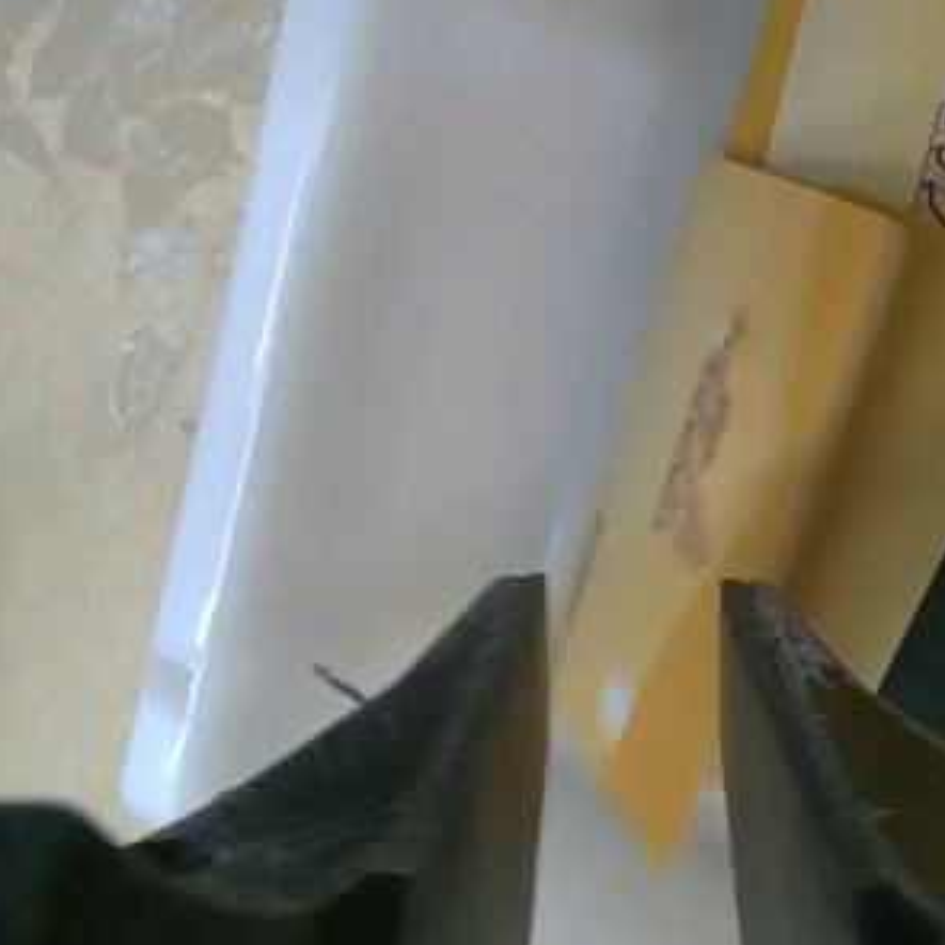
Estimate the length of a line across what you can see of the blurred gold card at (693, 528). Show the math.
Real span ≈ 8.9 cm
Opposite edges: (605, 785), (810, 191)
Span in pixels = √((810 − 605)² + (785 − 191)²) = 628 px
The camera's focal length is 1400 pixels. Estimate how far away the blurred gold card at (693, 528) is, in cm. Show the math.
Depth = focal length × real span ÷ span in pixels = 1400 × 8.9 ÷ 628 = 19.8 cm
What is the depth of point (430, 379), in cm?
17.6
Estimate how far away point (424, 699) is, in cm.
9.7
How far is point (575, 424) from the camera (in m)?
0.219
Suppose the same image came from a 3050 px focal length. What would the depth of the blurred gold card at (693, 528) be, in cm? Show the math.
Depth = focal length × real span ÷ span in pixels = 3050 × 8.9 ÷ 628 = 43.2 cm
